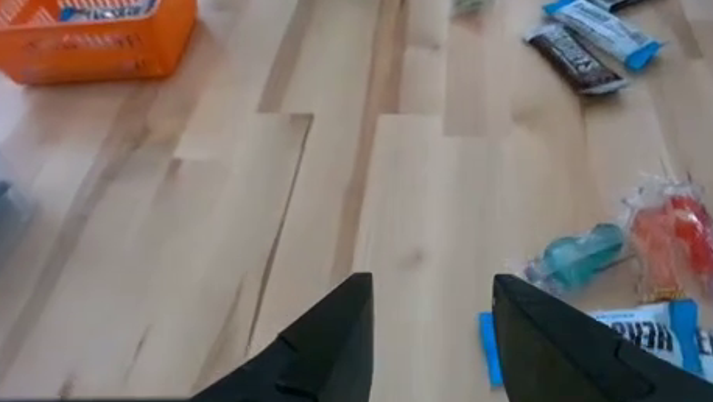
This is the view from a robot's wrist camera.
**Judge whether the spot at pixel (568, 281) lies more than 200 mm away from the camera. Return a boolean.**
true

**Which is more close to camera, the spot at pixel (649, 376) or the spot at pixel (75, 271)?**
the spot at pixel (649, 376)

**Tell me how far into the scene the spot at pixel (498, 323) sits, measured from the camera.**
98 mm

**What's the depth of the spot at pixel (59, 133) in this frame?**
368 mm

